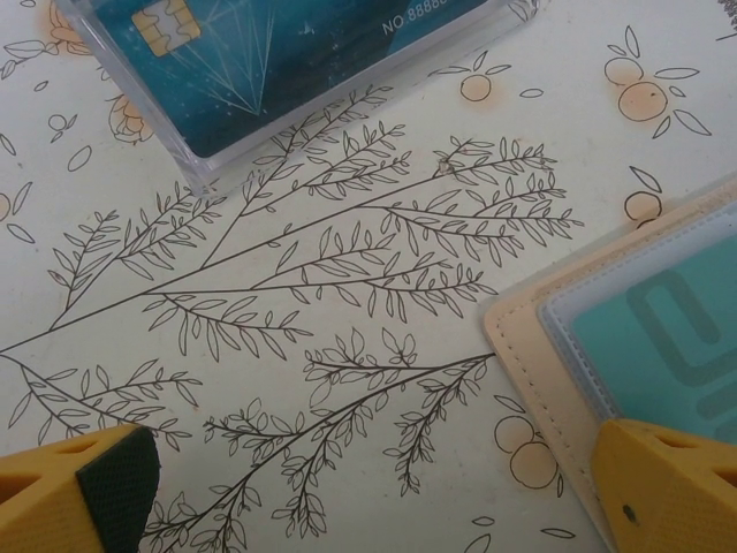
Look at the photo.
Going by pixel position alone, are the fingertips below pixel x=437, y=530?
no
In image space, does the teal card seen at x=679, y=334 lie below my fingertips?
no
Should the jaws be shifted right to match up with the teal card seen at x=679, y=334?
yes
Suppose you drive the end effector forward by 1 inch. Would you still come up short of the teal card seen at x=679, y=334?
no
